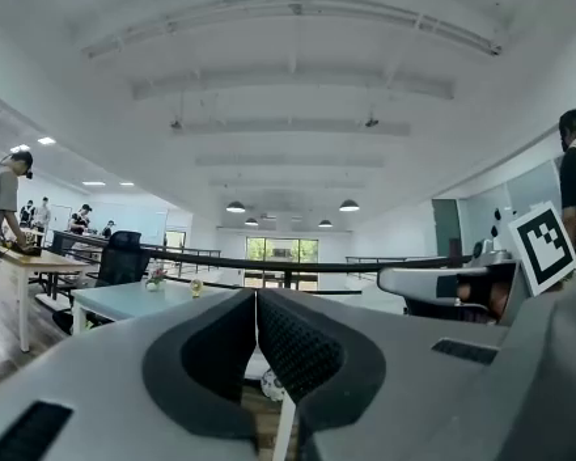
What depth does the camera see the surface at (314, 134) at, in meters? 3.958 meters
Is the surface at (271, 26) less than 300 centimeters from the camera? yes
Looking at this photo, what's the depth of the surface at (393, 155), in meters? 4.767 meters
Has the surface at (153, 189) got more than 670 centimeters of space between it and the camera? no
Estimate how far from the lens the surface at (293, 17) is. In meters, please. 1.311 meters
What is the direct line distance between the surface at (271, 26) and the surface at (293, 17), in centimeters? 39.2 centimeters
